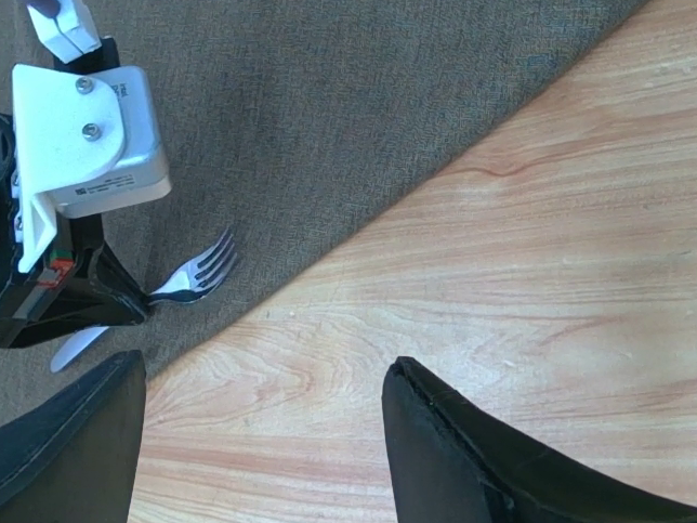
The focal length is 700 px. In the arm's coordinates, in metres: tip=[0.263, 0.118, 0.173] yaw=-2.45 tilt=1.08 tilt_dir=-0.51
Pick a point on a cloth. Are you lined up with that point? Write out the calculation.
Cloth: at (345, 27)
Going straight down, the gripper lands at: (490, 354)
Gap right in the image ~ -0.060 m
Gap up in the image ~ 0.151 m
Image right, in the arm's axes = (cos(yaw), sin(yaw)) = (cos(-2.45), sin(-2.45)) = (-0.770, -0.638)
Image up, in the arm's axes = (-sin(yaw), cos(yaw)) = (0.638, -0.770)
Move = gap right * image right + gap up * image up = -0.060 * (-0.770, -0.638) + 0.151 * (0.638, -0.770) = (0.143, -0.078) m
Target = tip + move = (0.263, 0.118) + (0.143, -0.078) = (0.406, 0.040) m
Length of the move = sqrt(0.143**2 + (-0.078)**2) = 0.163 m
Lined up (within 0.02 m)? 0.163 >= 0.02, so no
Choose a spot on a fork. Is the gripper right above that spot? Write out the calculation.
Fork: at (201, 274)
Going straight down, the gripper lands at: (490, 354)
Gap right in the image ~ -0.148 m
Gap up in the image ~ 0.041 m
Image right, in the arm's axes = (cos(yaw), sin(yaw)) = (cos(-2.45), sin(-2.45)) = (-0.770, -0.638)
Image up, in the arm's axes = (-sin(yaw), cos(yaw)) = (0.638, -0.770)
Move = gap right * image right + gap up * image up = -0.148 * (-0.770, -0.638) + 0.041 * (0.638, -0.770) = (0.140, 0.063) m
Target = tip + move = (0.263, 0.118) + (0.140, 0.063) = (0.403, 0.181) m
Length of the move = sqrt(0.140**2 + 0.063**2) = 0.154 m
Lined up (within 0.02 m)? 0.154 >= 0.02, so no
